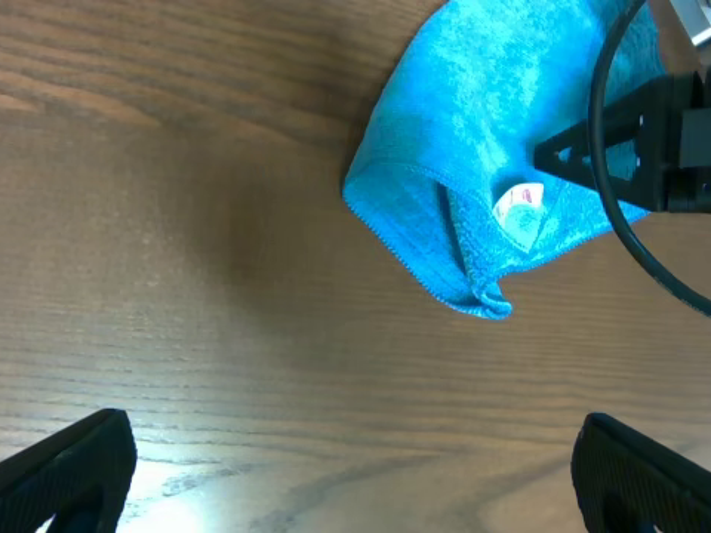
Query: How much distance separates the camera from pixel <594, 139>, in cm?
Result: approx. 25.5 centimeters
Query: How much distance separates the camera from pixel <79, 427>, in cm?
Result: approx. 8.1 centimeters
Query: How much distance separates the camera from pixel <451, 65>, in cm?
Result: approx. 28.9 centimeters
